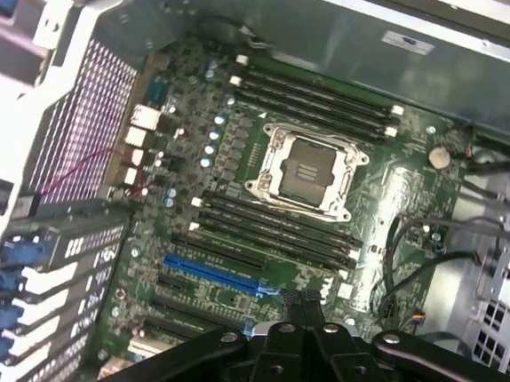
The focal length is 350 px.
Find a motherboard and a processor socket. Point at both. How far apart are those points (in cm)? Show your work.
Motherboard: pixel (277, 179), depth ≈ 32.6 cm
Processor socket: pixel (308, 168), depth ≈ 33.1 cm
Gap in the image plane ≈ 3.1 cm
Depth gap = 33.1 - 32.6 = 0.5 cm
Distance = √(gap in the image plane² + depth gap²) = √(3.1² + 0.5²) = 3.1 cm
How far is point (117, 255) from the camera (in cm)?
32.7
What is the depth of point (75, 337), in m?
0.292
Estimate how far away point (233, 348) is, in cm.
9.4
